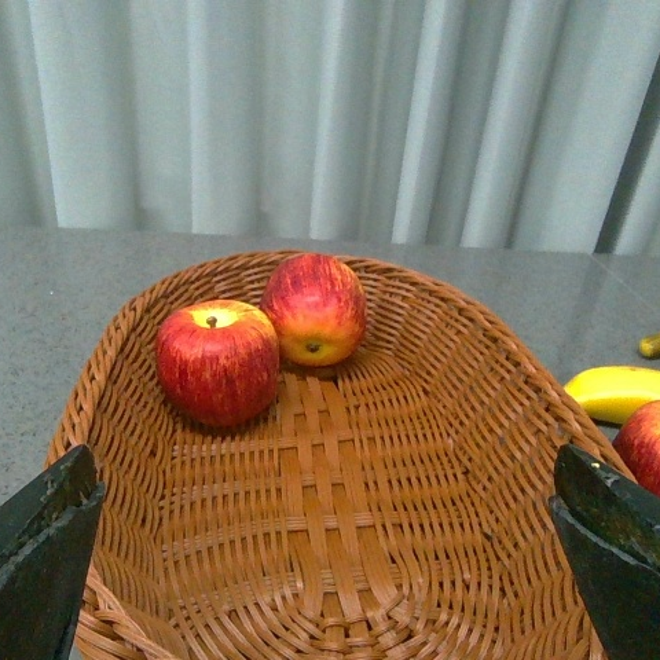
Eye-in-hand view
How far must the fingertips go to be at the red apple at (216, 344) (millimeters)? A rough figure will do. 196 millimeters
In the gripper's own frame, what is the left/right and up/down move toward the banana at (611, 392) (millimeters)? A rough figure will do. Right: 212 millimeters, then down: 135 millimeters
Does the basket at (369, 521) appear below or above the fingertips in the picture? Below
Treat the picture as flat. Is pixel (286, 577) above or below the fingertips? Below
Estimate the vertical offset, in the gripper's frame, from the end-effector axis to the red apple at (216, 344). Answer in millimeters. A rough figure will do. Down: 81 millimeters
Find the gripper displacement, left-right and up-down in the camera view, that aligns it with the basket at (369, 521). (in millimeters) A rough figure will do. Right: 42 millimeters, then down: 143 millimeters
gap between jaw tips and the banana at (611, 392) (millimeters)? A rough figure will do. 326 millimeters
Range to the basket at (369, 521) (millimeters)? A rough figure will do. 269 millimeters
